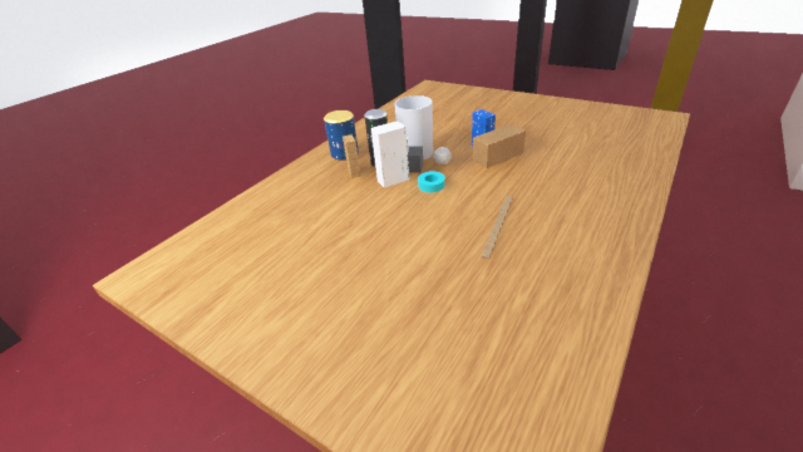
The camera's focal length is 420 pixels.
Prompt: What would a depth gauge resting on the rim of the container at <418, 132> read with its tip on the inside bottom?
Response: 12.7 centimeters

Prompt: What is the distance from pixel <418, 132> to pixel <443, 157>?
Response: 8.6 centimeters

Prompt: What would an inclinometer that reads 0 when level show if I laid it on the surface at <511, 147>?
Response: 90°

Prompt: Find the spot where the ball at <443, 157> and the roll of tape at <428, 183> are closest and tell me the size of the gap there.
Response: 5.1 centimeters

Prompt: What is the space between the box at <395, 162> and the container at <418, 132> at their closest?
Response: 6.3 centimeters

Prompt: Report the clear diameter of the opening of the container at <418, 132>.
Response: 8.7 centimeters

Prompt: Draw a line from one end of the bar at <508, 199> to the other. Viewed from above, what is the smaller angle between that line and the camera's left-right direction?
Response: 67°

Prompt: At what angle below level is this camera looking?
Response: 37°

